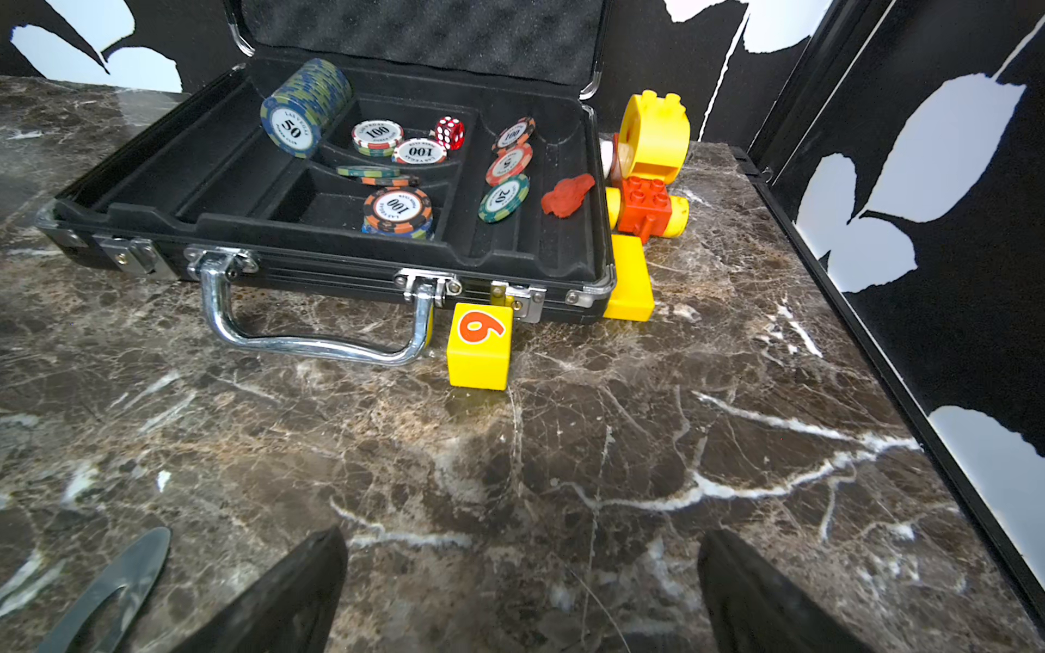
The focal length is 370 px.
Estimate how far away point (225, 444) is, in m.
0.156
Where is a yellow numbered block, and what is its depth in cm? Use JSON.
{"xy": [629, 305], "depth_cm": 20.1}
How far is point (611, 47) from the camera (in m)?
0.330
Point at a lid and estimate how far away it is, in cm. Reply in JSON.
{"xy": [531, 39], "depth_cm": 28.2}
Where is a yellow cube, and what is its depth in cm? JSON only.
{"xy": [480, 332], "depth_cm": 16.4}
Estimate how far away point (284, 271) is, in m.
0.180
